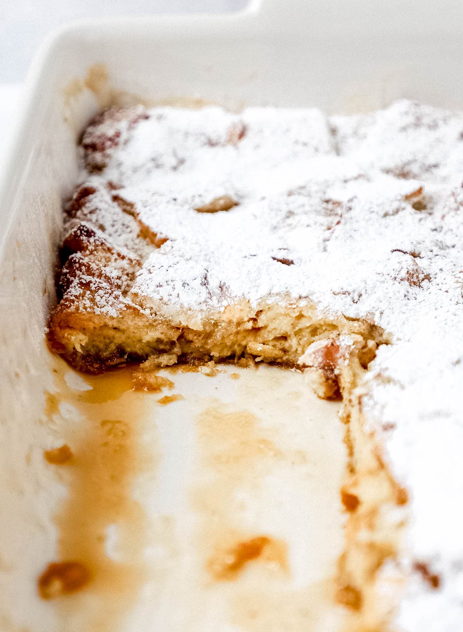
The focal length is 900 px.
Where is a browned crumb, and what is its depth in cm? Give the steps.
Position in the image: (247, 555)
Edges: (208, 568), (285, 545)
Span in the image = √((285 - 208)² + (568 - 545)²) = 80 px
Real span ≈ 1.7 cm
Distance from the camera = focal length × real span / span in the image = 900 × 1.7 / 80 = 19.1 cm
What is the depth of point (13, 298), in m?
0.200
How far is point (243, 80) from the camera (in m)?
0.281
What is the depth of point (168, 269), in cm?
22.3
